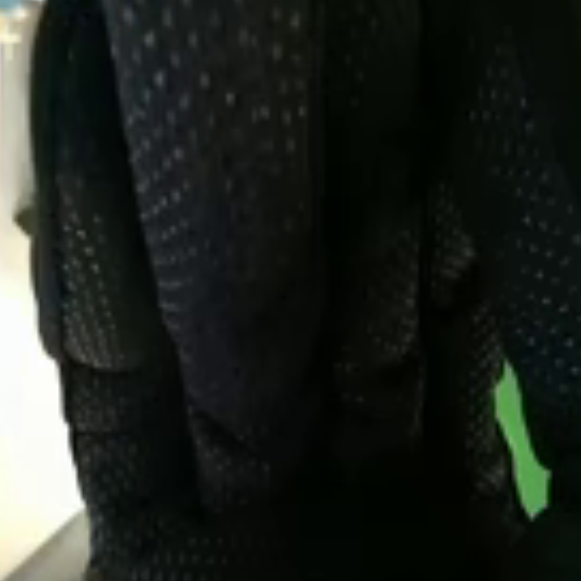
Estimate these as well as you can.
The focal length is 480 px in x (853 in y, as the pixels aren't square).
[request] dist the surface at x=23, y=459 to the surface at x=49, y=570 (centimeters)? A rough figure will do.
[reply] 51 centimeters
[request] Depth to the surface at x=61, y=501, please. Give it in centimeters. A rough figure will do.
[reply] 319 centimeters
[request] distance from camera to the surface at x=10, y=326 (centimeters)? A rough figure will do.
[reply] 271 centimeters
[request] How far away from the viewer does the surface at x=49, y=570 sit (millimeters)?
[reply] 3140 millimeters
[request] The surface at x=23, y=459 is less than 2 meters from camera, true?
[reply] no
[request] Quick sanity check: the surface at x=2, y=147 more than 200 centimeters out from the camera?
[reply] yes
